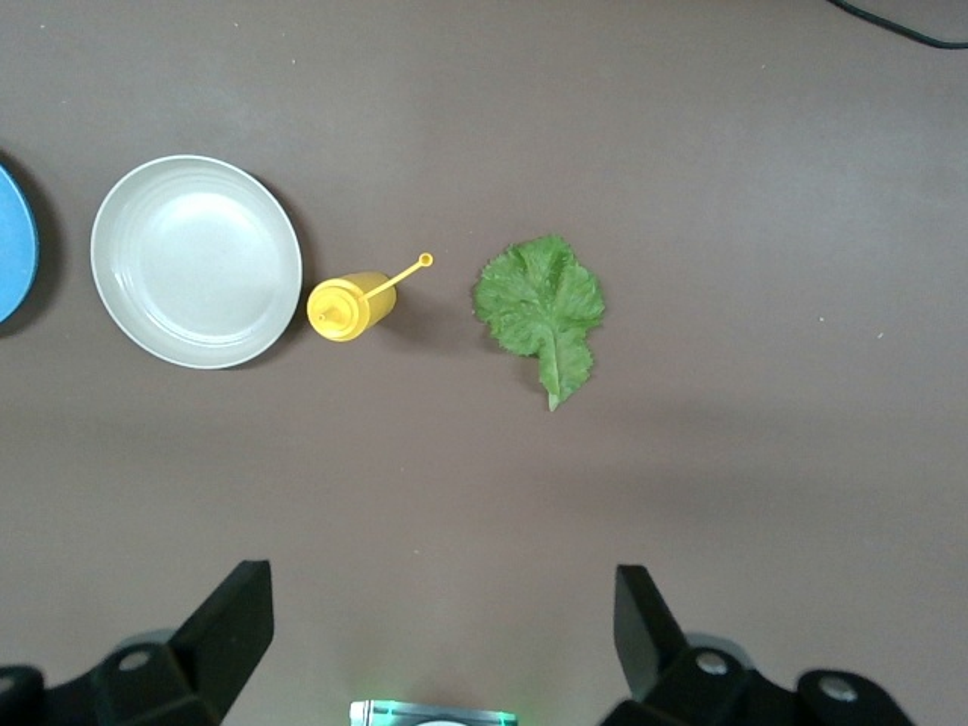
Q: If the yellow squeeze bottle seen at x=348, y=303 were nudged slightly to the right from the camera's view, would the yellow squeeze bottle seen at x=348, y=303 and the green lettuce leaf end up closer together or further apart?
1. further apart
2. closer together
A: 2
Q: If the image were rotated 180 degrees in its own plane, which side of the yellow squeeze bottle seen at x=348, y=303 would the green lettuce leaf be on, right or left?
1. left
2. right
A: 1
